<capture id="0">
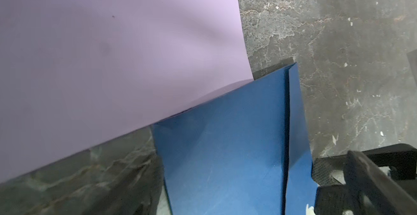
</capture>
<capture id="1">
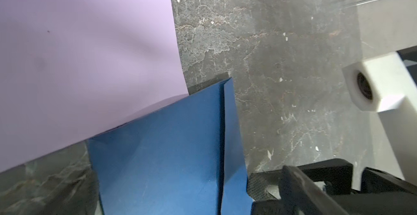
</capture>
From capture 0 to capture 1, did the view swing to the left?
no
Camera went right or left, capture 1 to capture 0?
left
